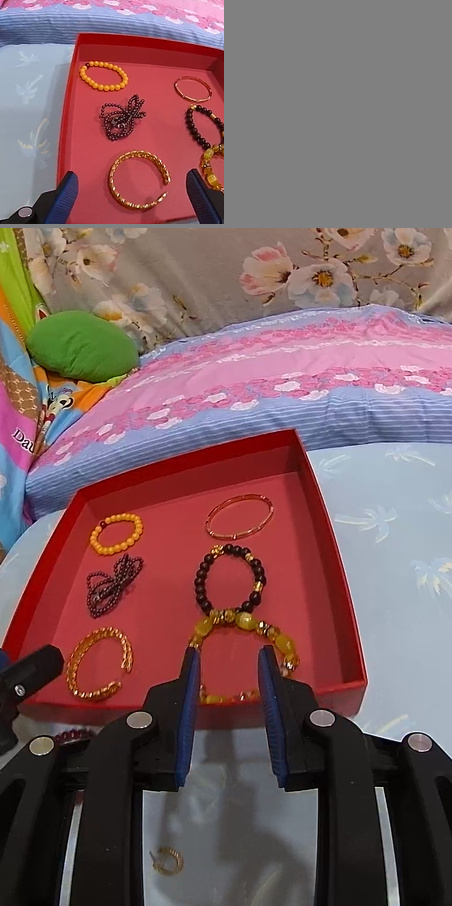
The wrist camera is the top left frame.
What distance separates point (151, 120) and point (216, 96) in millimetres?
126

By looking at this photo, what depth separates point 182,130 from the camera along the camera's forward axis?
0.719ft

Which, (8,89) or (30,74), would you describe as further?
(30,74)

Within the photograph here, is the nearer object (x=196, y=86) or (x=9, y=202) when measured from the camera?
(x=9, y=202)

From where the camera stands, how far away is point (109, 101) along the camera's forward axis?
23.9 centimetres

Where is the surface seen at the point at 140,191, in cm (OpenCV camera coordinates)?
(2.5, 7.3, 16.6)

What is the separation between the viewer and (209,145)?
19.9 cm

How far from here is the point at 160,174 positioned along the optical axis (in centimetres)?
17.9

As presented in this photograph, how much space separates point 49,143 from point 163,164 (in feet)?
0.384

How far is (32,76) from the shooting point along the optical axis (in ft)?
0.856

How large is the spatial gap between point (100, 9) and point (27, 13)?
0.150 meters

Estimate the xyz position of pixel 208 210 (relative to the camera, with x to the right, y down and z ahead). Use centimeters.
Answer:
(4.3, 4.5, 7.3)

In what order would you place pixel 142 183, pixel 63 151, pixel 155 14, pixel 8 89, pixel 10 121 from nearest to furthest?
pixel 63 151 → pixel 142 183 → pixel 10 121 → pixel 8 89 → pixel 155 14

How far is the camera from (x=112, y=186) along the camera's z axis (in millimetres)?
163

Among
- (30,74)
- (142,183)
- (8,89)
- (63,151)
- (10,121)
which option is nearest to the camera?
(63,151)

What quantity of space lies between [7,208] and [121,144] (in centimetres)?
13.2

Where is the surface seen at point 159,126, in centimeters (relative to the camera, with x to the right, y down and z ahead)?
(5.5, 1.6, 22.1)

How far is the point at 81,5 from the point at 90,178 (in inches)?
13.55

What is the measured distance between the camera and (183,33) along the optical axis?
348 mm

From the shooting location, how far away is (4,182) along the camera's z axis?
0.159 meters

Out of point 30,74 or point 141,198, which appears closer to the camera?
point 141,198

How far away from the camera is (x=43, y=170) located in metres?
0.173

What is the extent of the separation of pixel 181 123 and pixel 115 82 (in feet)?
0.338
